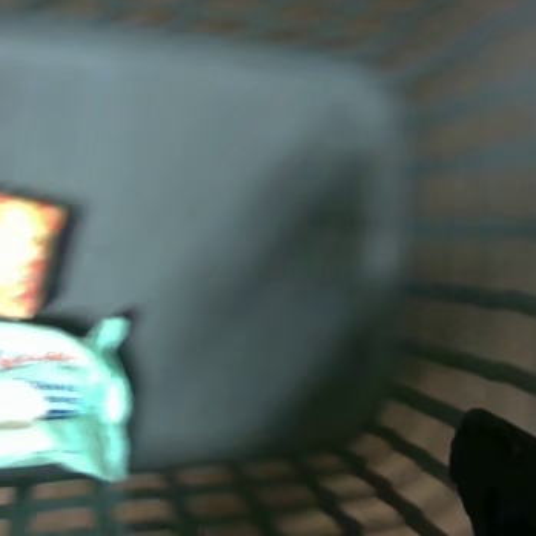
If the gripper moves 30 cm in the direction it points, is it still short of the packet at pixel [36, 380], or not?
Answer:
No.
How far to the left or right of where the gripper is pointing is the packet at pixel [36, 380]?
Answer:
Left 8.3 cm.
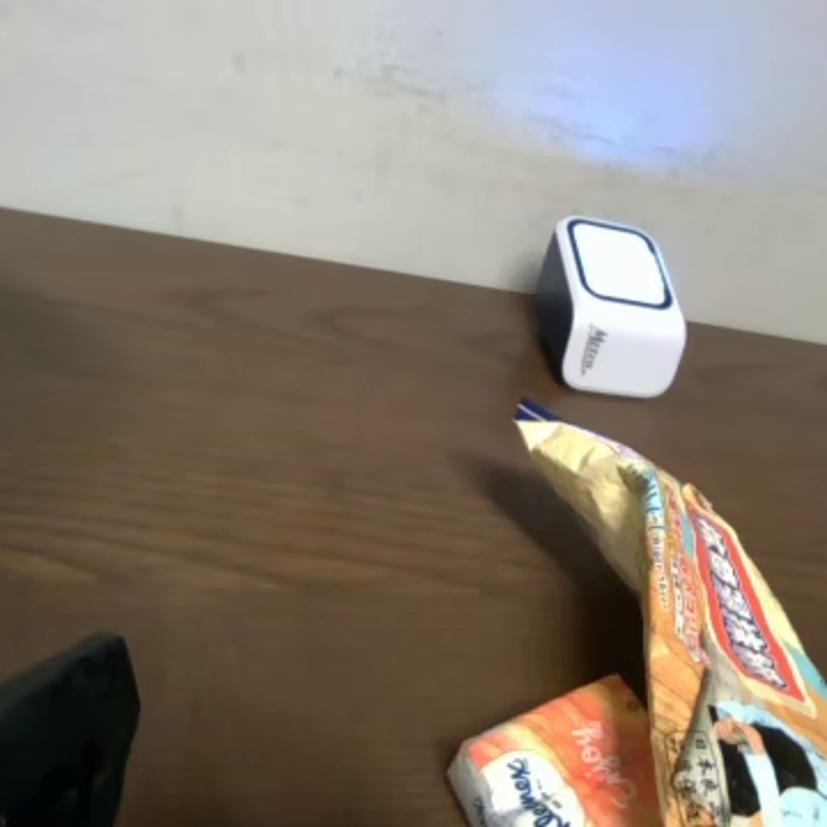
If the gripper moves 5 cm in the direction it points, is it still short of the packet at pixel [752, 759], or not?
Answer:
Yes.
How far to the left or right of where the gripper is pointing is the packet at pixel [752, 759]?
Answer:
Right 8.0 cm.
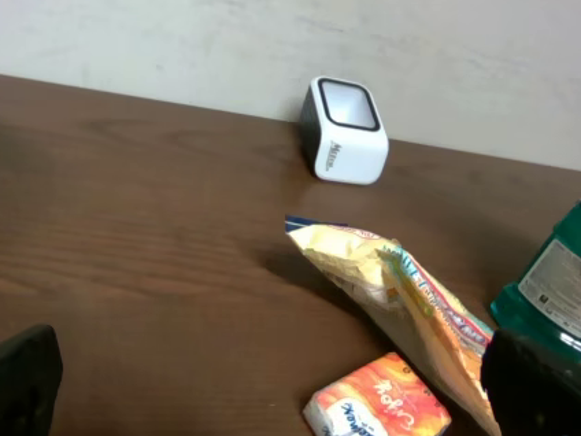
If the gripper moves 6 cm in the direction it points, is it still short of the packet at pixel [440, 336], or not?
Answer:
Yes.
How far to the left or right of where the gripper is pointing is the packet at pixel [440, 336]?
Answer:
Right 10.5 cm.
